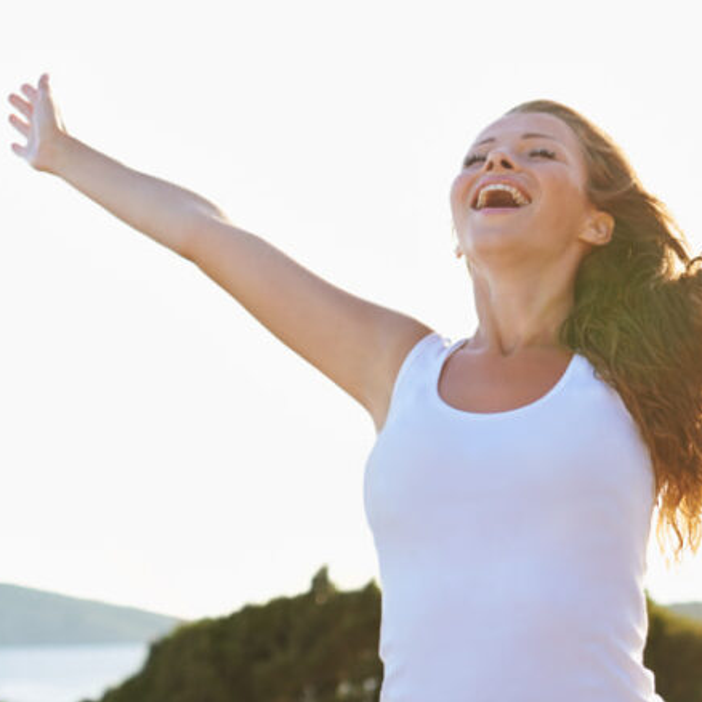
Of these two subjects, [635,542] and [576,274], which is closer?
[635,542]

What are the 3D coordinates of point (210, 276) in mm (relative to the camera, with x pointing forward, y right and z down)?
(2792, -232, -123)

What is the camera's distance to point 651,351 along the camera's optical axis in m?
2.23

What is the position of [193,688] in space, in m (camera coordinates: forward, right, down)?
(8.90, -0.84, 1.80)

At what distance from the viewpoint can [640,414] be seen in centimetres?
215

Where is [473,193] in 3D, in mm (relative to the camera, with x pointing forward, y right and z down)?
(2493, 184, -236)

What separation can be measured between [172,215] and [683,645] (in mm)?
6811

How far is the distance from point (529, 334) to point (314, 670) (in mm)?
6641

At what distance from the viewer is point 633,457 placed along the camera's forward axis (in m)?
2.10

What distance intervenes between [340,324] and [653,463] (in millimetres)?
605

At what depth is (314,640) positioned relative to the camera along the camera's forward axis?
349 inches

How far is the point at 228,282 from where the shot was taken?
2.74m

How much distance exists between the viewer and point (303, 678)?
884 centimetres

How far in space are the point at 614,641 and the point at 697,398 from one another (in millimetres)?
416

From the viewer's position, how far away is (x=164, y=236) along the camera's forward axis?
287cm

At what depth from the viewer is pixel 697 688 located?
8931 mm

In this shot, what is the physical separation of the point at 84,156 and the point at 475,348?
1.02 meters

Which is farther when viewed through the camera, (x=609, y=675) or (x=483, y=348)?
(x=483, y=348)

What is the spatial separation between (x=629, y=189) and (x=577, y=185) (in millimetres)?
118

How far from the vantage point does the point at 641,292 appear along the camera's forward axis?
240 cm

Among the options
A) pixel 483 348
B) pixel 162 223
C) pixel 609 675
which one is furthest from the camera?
pixel 162 223

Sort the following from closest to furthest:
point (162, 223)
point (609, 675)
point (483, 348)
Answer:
point (609, 675) → point (483, 348) → point (162, 223)
